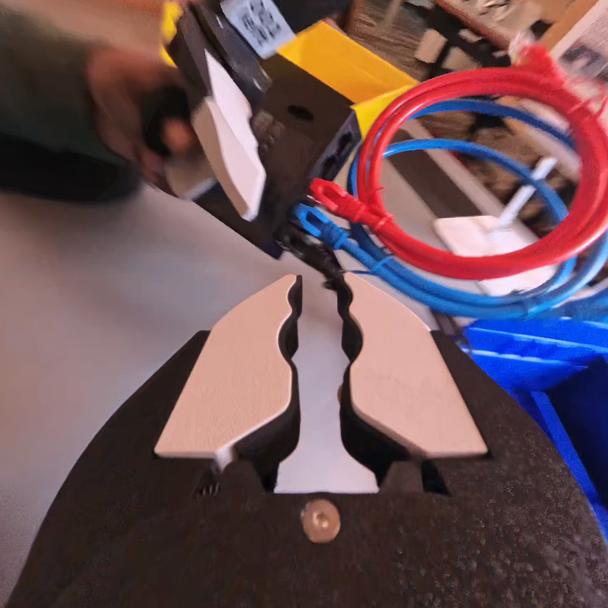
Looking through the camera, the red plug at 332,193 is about 6.1 in away.
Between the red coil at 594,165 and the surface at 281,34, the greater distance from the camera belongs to the surface at 281,34.
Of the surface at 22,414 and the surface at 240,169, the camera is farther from the surface at 22,414.
